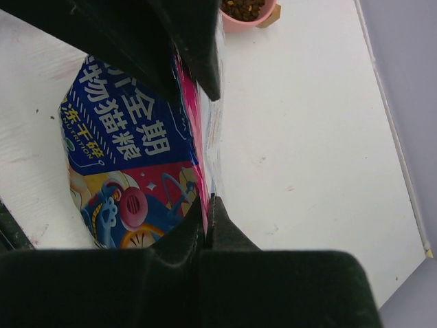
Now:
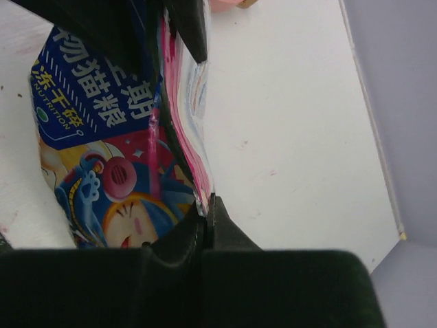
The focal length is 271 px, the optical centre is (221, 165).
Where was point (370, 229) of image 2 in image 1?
[393, 246]
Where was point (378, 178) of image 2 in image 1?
[402, 193]
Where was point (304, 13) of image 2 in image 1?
[323, 29]
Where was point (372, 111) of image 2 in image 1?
[394, 125]
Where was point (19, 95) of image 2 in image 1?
[52, 117]
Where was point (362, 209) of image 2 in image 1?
[384, 225]
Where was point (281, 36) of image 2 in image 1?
[299, 53]
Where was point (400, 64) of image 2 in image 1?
[423, 77]
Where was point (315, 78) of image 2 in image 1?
[334, 93]
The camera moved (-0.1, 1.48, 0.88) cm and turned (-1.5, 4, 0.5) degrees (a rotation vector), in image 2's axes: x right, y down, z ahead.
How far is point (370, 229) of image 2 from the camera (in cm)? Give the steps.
Same point in image 1: (393, 246)
Lens distortion: small
With the camera's turn undone = (393, 246) rotated by (1.5, -4, -0.5) degrees = (367, 234)
Parallax in y = 234 − 229 = 5 px, too small to triangulate
Estimated depth ≈ 67.9 cm
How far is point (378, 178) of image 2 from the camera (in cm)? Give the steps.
Same point in image 1: (402, 193)
Lens distortion: small
With the camera's turn undone = (402, 193) rotated by (1.5, -4, -0.5) degrees = (376, 183)
Parallax in y = 183 − 178 = 5 px, too small to triangulate
Estimated depth ≈ 68.1 cm
